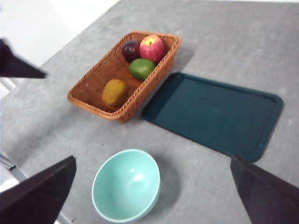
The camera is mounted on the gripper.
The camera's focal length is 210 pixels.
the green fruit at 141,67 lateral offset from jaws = 3 centimeters to the left
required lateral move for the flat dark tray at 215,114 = Right
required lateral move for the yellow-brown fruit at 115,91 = Left
